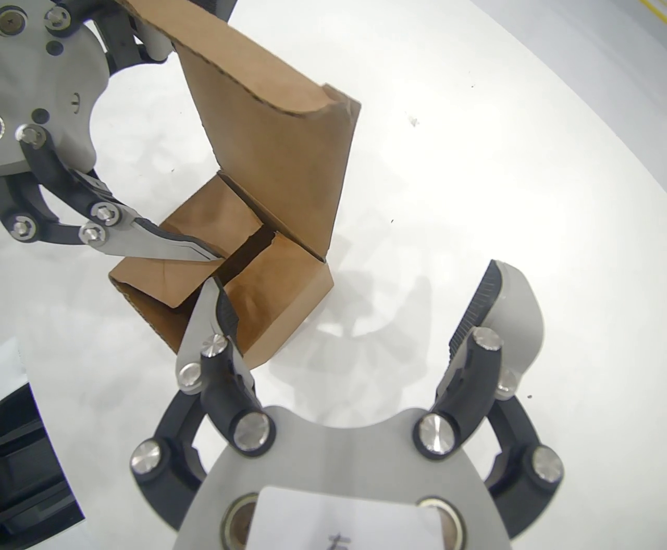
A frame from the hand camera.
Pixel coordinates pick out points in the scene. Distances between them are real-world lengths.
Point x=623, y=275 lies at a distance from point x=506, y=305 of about 23 centimetres.
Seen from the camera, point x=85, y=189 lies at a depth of 9 centimetres.
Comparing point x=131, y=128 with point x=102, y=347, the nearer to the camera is point x=102, y=347.
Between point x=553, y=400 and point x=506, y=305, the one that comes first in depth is point x=506, y=305.
